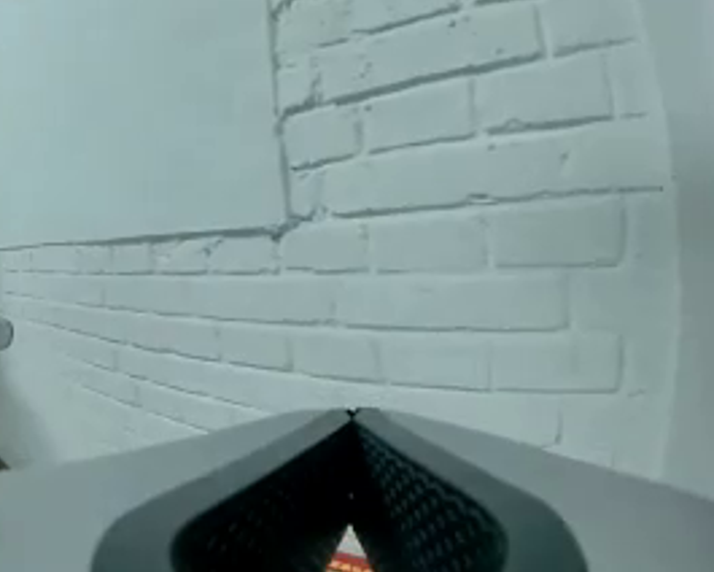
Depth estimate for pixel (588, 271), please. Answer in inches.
Its depth is about 13.1 inches.
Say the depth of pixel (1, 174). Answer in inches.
It's about 32.5 inches away.
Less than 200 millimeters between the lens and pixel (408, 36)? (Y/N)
N
